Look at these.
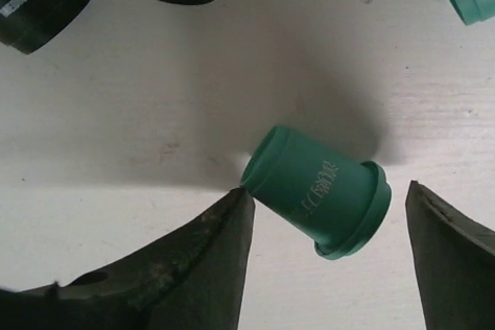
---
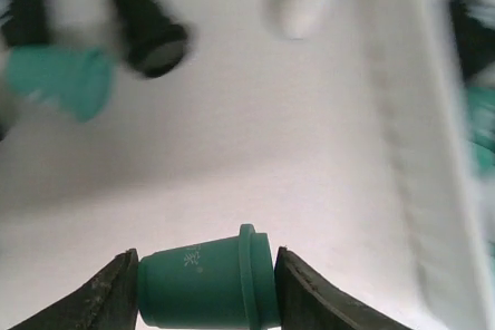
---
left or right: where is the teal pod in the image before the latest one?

Right

